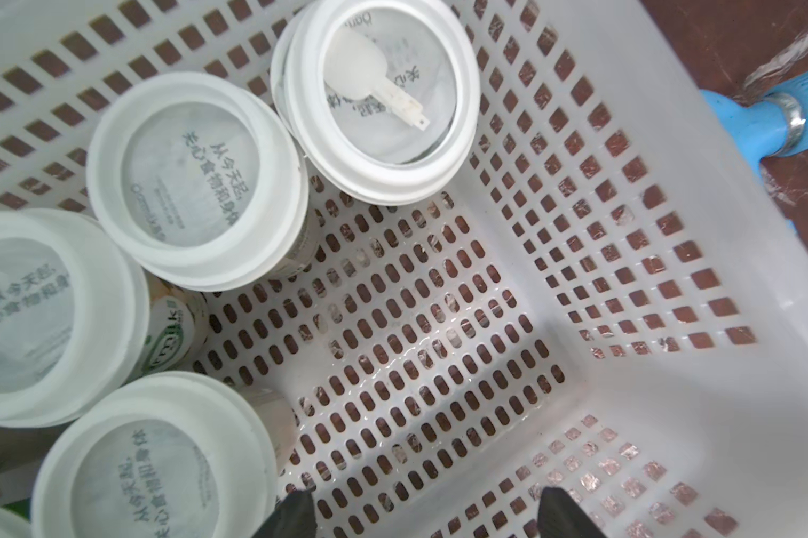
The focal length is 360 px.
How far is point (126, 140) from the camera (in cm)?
12.3
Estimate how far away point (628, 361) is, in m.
0.17
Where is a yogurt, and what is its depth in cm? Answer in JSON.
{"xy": [192, 181], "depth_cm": 13.1}
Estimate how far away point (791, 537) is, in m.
0.10
